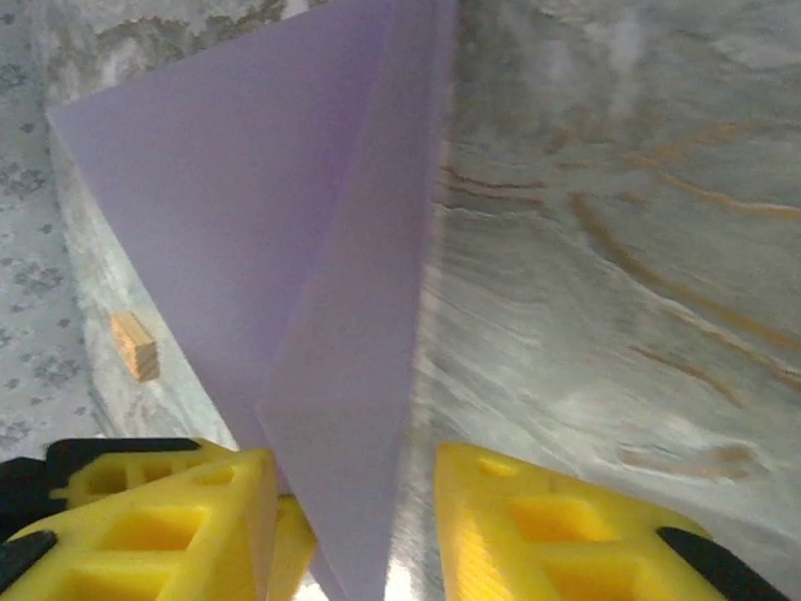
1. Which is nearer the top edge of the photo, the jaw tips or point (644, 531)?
the jaw tips
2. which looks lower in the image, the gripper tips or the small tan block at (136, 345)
the gripper tips
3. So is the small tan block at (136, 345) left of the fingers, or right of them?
left
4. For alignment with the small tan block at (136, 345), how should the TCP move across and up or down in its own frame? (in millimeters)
left: 144, then down: 138
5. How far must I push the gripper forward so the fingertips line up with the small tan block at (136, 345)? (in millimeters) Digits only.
244
